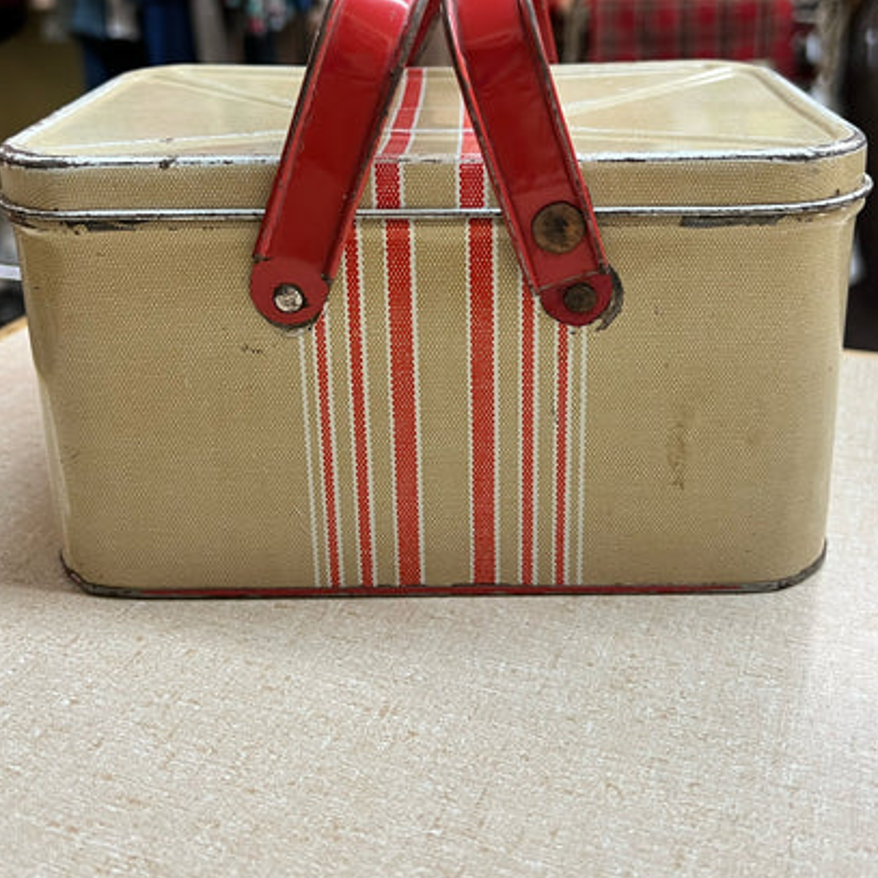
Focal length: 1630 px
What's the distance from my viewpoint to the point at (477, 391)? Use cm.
Close to 64.6 centimeters.

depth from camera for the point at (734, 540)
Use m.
The depth is 0.668 meters.

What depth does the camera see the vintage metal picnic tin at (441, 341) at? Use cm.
It's roughly 63.9 centimeters from the lens.

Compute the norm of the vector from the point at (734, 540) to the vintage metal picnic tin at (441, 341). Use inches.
Roughly 5.9 inches in a straight line.

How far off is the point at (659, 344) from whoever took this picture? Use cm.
I'd say 63.6 centimeters.

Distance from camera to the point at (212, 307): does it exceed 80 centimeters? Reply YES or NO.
NO

